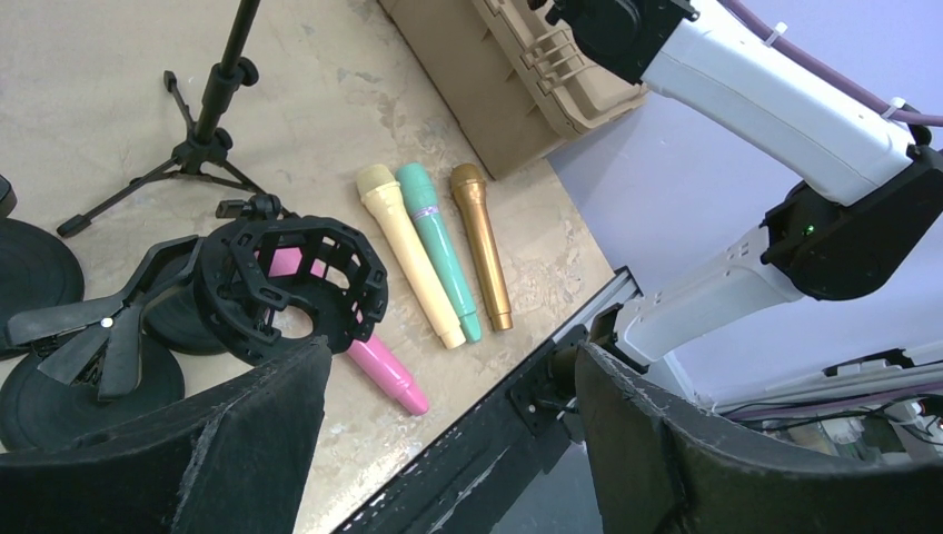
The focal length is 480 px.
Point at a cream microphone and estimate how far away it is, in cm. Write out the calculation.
Position in the image: (378, 186)
Endpoints: (366, 168), (464, 341)
Size in pixels = sqrt((464 - 366)^2 + (341 - 168)^2) = 199 px
Actual size ≈ 23.1 cm
Depth = focal length * actual size / size in pixels = 480 * 23.1 / 199 = 55.7 cm
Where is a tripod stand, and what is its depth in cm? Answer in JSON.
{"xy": [205, 149], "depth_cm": 42.5}
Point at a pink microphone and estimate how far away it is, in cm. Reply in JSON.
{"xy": [371, 355], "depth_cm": 47.8}
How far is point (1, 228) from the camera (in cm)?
35.1
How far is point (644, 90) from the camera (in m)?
0.713
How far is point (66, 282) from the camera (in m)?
0.363
